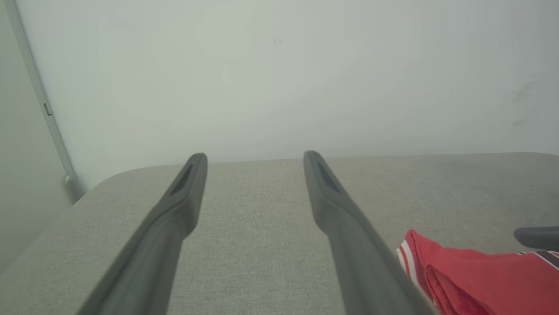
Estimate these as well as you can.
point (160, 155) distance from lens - 0.74 m
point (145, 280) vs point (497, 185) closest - point (145, 280)
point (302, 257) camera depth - 0.30 m
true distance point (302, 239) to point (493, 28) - 0.77 m
